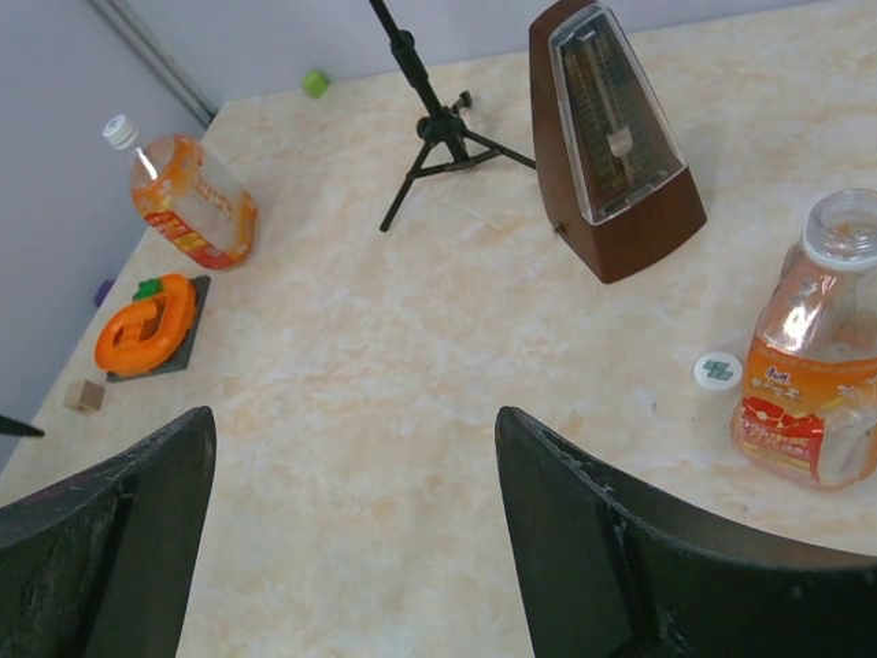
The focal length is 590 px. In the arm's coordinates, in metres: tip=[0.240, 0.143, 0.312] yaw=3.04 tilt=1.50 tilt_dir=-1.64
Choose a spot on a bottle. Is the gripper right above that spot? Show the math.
Bottle: at (853, 318)
Where the gripper would land: (587, 617)
Error right in the picture ≈ 0.151 m
Error up in the picture ≈ 0.073 m
Picture right, in the arm's axes = (cos(yaw), sin(yaw)) = (cos(3.04), sin(3.04)) = (-0.995, 0.101)
Picture up, in the arm's axes = (-sin(yaw), cos(yaw)) = (-0.101, -0.995)
Move = error right × picture right + error up × picture up = 0.151 × (-0.995, 0.101) + 0.073 × (-0.101, -0.995) = (-0.158, -0.057) m
New position = tip + move = (0.240, 0.143) + (-0.158, -0.057) = (0.082, 0.086) m
Distance to move = √((-0.158)² + (-0.057)²) = 0.168 m
Lined up (within 0.02 m)? 0.168 ≥ 0.02, so no
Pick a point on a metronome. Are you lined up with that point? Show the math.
Metronome: at (620, 192)
Where the gripper would land: (587, 617)
Error right in the picture ≈ 0.093 m
Error up in the picture ≈ 0.255 m
Picture right, in the arm's axes = (cos(yaw), sin(yaw)) = (cos(3.04), sin(3.04)) = (-0.995, 0.101)
Picture up, in the arm's axes = (-sin(yaw), cos(yaw)) = (-0.101, -0.995)
Move = error right × picture right + error up × picture up = 0.093 × (-0.995, 0.101) + 0.255 × (-0.101, -0.995) = (-0.118, -0.244) m
New position = tip + move = (0.240, 0.143) + (-0.118, -0.244) = (0.122, -0.101) m
Distance to move = √((-0.118)² + (-0.244)²) = 0.271 m
Lined up (within 0.02 m)? 0.271 ≥ 0.02, so no
